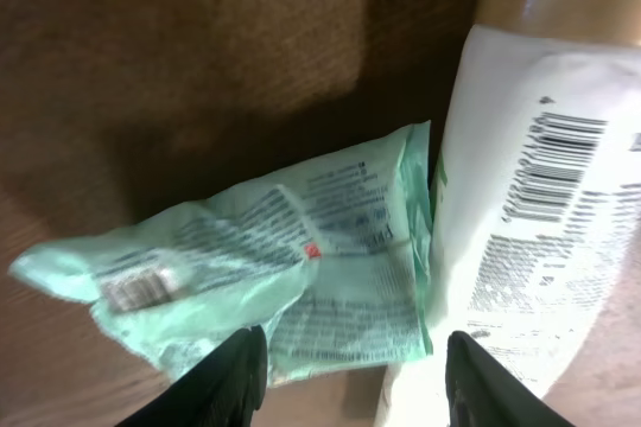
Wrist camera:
> In the image, is the pale green packet up or down from the barcode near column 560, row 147?
down
> Does the pale green packet lie to the left of the gripper?
yes
> If the gripper travels 12 millimeters the way it's pointing, do its fingertips stop short of the point level with the pale green packet?
yes
> Which way, left or right, should the pale green packet be dragged across the image to reach the barcode?
right
> The pale green packet is the target. Does the barcode need to go farther from the camera or closer to it to reach it? Answer with one word.
farther
